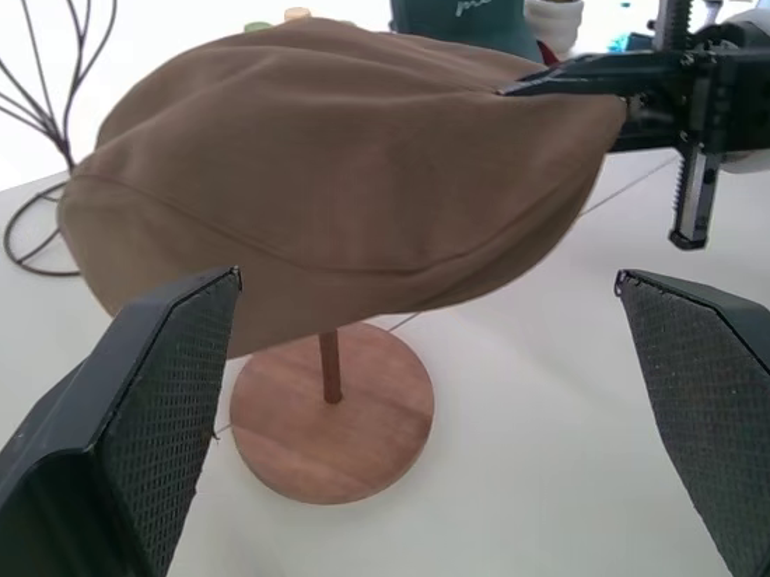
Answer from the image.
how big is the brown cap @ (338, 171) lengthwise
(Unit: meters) 0.21 m
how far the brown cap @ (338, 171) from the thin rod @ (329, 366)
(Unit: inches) 8 in
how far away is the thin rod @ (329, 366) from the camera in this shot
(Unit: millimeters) 362 mm
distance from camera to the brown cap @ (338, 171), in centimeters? 19 cm
